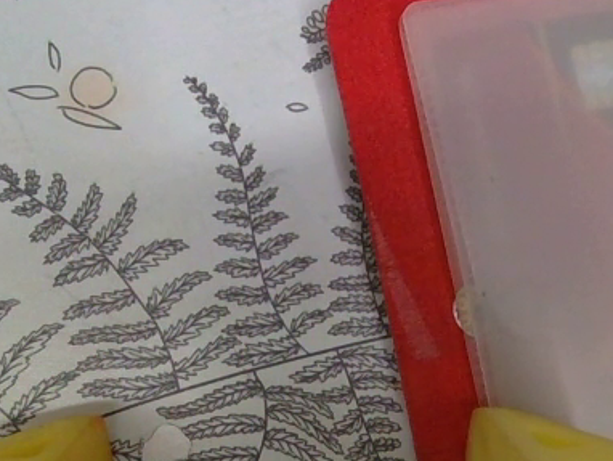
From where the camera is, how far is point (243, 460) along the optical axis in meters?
0.097

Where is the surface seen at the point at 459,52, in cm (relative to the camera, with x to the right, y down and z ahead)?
(2.4, -2.8, 9.9)

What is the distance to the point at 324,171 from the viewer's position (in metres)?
0.102

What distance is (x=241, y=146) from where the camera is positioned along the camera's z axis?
0.101 m

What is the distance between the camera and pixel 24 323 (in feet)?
0.316

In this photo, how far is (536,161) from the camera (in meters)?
0.100

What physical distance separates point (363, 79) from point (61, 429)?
0.221ft

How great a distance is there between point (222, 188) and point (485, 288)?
0.044 meters

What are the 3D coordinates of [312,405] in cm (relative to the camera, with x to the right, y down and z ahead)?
(0.1, 2.7, 9.8)

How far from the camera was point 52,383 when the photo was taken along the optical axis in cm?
9.6

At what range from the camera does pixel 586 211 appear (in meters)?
0.101

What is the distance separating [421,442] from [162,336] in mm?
43

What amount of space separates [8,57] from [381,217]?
0.218 ft

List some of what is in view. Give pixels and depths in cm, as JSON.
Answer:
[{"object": "floral tablecloth", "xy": [81, 71], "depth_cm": 10.1}]

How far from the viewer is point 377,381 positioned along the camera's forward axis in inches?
3.90
